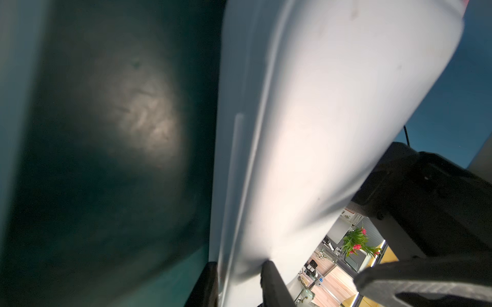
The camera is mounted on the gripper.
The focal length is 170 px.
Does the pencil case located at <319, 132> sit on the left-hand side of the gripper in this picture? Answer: no
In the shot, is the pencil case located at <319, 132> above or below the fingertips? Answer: above
